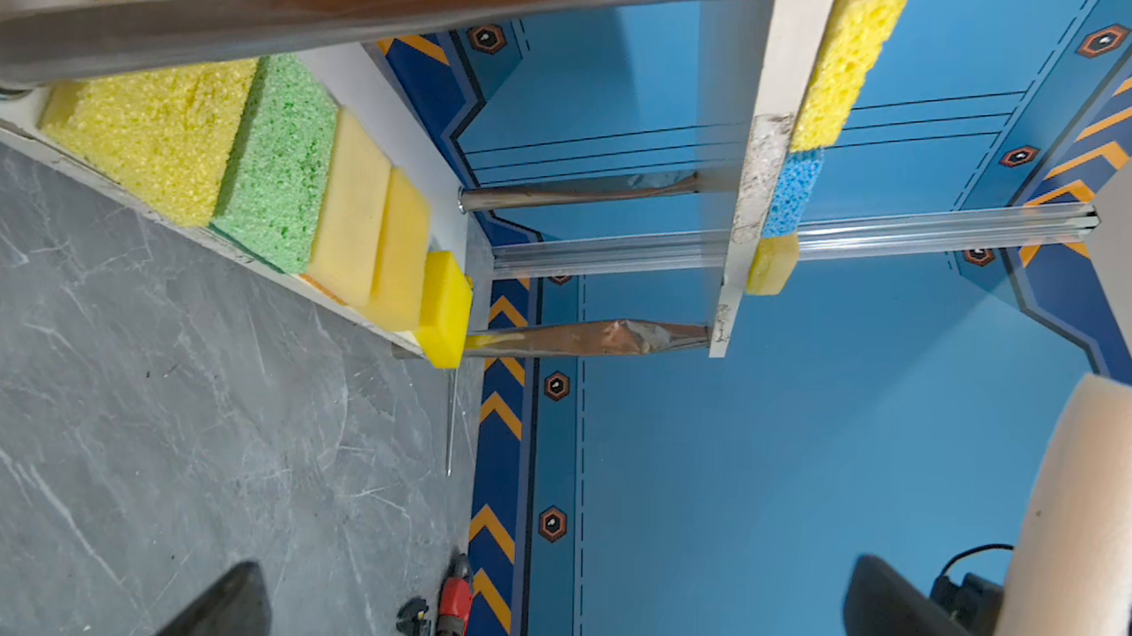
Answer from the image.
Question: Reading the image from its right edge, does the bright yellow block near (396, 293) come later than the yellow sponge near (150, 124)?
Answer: no

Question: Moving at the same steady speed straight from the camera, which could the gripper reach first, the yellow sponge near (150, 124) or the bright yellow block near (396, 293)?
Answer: the yellow sponge

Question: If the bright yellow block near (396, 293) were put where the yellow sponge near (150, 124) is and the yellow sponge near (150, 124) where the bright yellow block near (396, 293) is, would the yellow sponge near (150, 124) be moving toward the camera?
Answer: no

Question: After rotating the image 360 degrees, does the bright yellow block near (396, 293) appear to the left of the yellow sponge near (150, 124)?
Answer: no

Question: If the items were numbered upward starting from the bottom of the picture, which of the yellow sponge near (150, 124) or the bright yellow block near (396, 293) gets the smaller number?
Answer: the bright yellow block

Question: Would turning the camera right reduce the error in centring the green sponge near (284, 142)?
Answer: no

